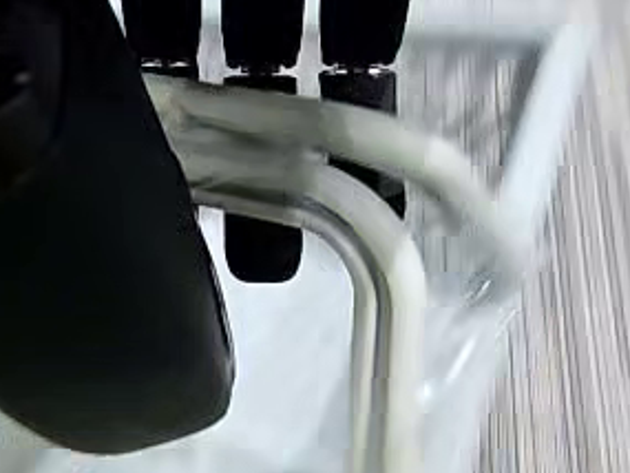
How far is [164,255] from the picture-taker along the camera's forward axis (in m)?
0.067

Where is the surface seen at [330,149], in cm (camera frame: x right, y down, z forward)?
(0.2, -1.4, 10.4)

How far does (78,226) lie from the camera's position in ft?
0.191

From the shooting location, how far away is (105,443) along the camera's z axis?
86mm

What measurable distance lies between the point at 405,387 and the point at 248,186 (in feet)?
0.293

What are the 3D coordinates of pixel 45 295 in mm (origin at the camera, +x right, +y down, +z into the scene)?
(-26, 6, 62)

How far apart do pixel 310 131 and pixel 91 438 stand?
0.172ft

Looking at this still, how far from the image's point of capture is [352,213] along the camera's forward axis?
4.31 inches

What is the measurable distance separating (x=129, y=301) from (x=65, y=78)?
0.024 meters

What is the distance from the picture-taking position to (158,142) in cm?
6.5

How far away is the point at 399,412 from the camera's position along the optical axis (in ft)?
0.610

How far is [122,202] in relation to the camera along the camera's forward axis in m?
0.061

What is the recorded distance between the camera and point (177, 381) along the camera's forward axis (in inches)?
3.11

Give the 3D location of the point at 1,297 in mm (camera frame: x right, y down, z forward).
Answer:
(-30, 6, 60)

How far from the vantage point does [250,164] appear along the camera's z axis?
10.2 cm
